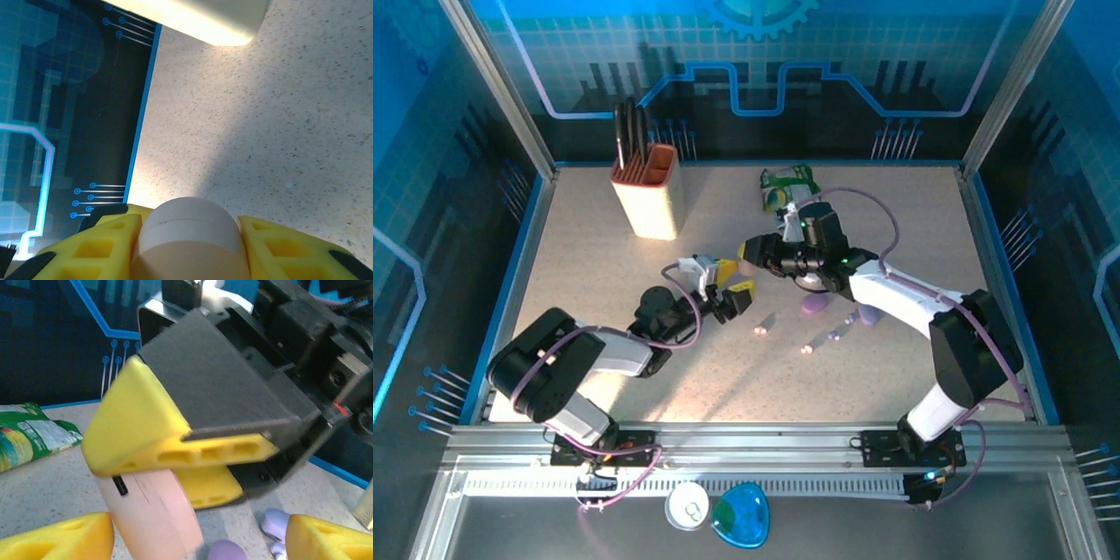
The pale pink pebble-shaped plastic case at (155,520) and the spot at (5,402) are twenty-one inches apart.
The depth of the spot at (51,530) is three inches.
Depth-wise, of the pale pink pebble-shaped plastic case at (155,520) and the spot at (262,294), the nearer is the pale pink pebble-shaped plastic case at (155,520).
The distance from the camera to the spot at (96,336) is twenty-four inches.
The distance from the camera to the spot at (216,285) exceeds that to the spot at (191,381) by three inches.
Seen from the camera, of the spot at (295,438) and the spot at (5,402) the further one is the spot at (5,402).
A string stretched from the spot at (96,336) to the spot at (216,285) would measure twenty inches.
